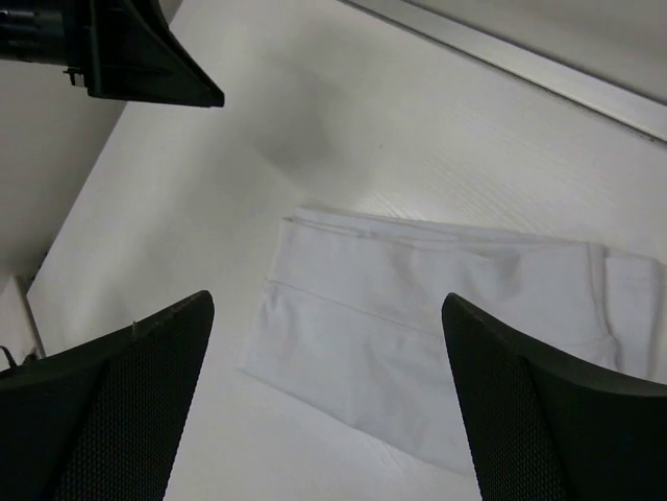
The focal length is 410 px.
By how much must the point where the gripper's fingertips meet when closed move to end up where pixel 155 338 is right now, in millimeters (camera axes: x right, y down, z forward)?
(-42, 4, -45)

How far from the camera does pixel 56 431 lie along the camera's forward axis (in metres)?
0.069

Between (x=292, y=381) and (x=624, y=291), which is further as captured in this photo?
(x=292, y=381)

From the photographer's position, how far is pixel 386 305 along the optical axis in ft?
1.181

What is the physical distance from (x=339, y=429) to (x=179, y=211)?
35.2 centimetres

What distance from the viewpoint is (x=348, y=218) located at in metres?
0.396

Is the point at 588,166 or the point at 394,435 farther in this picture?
the point at 394,435

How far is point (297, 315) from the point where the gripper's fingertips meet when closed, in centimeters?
26.8

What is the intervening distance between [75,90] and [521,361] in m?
0.810

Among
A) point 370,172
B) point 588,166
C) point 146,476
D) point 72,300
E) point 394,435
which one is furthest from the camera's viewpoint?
point 72,300

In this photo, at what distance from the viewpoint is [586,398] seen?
6.1cm

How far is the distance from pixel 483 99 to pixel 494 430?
311 millimetres

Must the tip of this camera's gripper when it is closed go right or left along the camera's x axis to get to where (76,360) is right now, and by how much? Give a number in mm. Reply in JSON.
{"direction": "left", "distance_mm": 49}

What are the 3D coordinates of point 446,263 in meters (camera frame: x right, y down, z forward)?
(0.085, 0.013, 0.337)

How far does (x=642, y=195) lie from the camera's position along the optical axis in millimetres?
273

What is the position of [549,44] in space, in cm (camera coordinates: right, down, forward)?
(16.0, -15.7, 31.4)

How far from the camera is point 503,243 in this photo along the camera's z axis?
0.316m

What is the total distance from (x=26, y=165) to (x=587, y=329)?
2.780 feet

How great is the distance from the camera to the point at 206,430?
45.0 centimetres

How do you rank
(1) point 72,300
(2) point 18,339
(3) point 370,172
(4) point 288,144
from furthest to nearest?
(2) point 18,339, (1) point 72,300, (4) point 288,144, (3) point 370,172

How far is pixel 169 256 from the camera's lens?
0.540 meters

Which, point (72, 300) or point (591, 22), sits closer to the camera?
point (591, 22)

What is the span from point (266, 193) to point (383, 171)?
147mm

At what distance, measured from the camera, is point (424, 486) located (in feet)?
1.037

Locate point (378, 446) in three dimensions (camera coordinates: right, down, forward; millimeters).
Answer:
(30, 166, 341)

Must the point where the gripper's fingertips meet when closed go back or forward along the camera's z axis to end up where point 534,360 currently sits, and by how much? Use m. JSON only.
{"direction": "back", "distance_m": 0.064}

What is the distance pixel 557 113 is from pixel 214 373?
42.1 cm
